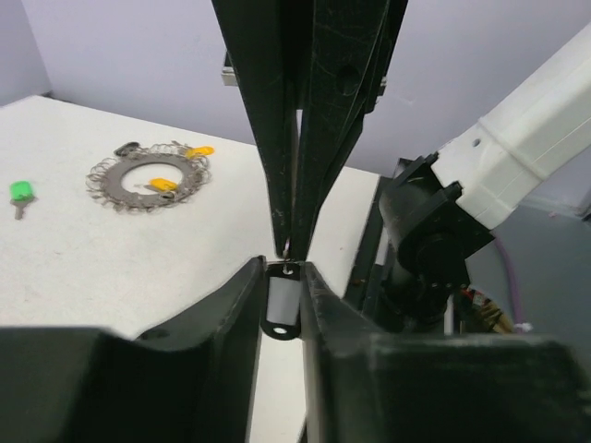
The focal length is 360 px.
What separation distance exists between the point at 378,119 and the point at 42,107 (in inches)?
24.54

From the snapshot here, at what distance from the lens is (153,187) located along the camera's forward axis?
506 mm

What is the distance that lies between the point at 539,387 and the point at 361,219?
18.27 inches

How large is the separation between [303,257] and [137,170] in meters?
0.456

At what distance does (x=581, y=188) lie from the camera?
52.6 centimetres

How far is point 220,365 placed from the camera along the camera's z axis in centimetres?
6.2

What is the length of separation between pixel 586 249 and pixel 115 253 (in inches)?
23.40

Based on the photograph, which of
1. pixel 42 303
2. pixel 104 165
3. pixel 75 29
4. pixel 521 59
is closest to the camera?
pixel 42 303

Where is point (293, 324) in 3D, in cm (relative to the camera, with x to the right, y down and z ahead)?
(0.0, 4.3, 15.8)

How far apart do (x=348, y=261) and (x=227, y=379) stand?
1.192 feet

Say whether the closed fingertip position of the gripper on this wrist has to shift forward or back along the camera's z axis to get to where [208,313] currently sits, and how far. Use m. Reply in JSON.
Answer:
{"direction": "back", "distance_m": 0.061}

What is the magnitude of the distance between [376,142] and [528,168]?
1.226 feet

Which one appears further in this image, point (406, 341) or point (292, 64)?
point (292, 64)

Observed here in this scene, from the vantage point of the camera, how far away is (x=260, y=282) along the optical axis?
0.405ft

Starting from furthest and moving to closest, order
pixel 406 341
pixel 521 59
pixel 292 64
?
pixel 521 59
pixel 292 64
pixel 406 341

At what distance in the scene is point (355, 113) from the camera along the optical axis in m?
0.131

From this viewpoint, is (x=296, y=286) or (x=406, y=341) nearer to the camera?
(x=406, y=341)

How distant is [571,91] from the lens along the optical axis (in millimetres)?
221

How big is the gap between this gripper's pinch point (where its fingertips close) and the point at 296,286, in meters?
0.012

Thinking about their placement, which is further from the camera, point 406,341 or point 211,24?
point 211,24

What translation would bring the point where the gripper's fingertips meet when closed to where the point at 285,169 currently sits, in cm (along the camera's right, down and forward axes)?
(0.2, -3.9, -0.7)

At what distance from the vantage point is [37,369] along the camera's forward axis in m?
0.032

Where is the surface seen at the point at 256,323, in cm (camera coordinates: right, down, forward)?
(-1.1, 3.0, 11.2)

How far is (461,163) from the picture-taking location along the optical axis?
26.9 centimetres

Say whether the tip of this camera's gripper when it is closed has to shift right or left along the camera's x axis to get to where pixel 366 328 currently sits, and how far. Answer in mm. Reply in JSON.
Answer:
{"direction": "right", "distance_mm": 21}

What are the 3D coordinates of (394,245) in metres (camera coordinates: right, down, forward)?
(0.083, 0.016, 0.297)

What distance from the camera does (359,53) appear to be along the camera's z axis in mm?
114
